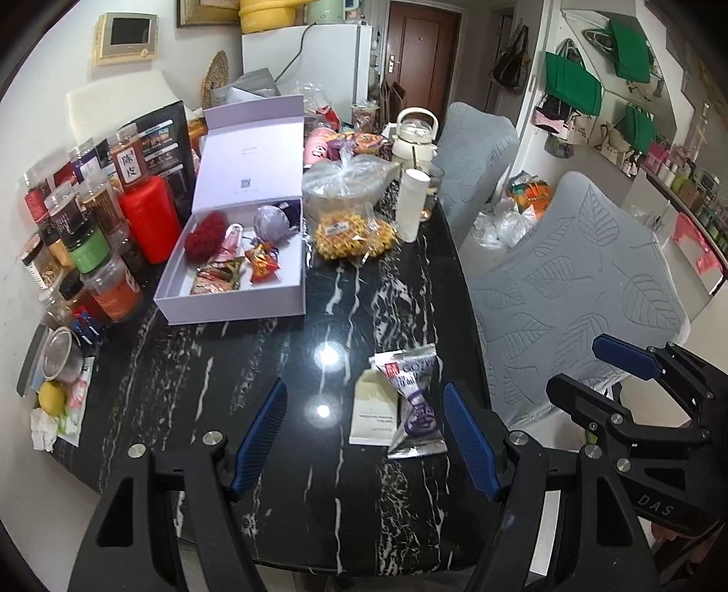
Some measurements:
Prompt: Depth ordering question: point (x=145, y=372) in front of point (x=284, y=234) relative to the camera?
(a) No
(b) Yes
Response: b

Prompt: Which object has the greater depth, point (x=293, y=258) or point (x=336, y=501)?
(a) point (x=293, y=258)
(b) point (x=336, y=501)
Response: a

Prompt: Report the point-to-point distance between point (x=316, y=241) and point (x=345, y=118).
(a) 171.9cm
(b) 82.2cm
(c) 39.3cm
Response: b

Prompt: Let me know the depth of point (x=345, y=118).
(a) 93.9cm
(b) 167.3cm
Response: a

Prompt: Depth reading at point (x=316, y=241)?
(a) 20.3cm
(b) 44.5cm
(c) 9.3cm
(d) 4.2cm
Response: b

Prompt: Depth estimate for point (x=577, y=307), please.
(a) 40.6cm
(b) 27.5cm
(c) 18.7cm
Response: a

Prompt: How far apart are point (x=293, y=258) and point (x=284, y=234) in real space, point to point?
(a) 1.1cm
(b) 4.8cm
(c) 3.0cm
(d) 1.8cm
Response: b

